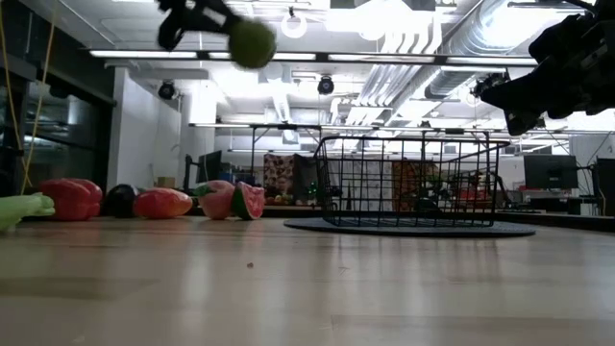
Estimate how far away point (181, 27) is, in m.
0.479
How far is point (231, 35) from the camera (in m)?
0.493
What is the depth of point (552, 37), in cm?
39.1
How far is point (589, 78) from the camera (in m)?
0.363
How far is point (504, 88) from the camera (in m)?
0.387
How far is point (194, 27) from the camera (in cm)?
47.1
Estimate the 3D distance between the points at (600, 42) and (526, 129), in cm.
15.1
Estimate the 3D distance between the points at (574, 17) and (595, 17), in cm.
2.2
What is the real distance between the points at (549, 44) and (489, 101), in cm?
10.8
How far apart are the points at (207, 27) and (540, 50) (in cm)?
46.8
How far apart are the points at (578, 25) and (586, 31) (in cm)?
5.5
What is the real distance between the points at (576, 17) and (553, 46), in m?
0.037
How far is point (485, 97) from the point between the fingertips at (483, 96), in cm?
0.5
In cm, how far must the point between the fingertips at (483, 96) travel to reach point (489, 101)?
0.9
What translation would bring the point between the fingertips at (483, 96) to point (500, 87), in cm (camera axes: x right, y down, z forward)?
1.5, -0.9, -0.9
